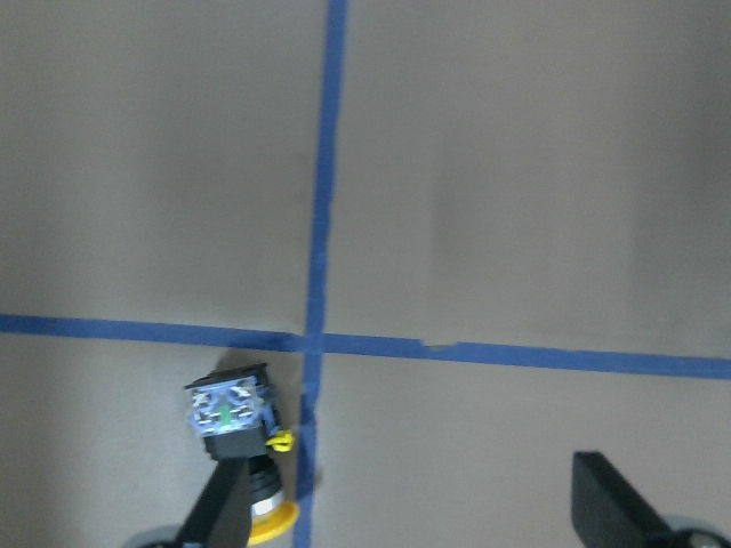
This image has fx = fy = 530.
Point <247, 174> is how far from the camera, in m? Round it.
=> It's 0.26m away.
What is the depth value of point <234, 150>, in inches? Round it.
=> The camera is 10in from point <234, 150>.
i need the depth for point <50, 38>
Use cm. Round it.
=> Roughly 27cm.
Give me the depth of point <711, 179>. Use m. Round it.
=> 0.24m from the camera.
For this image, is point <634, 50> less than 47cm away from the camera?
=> Yes
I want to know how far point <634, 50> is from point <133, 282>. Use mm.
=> Around 266mm, point to point.
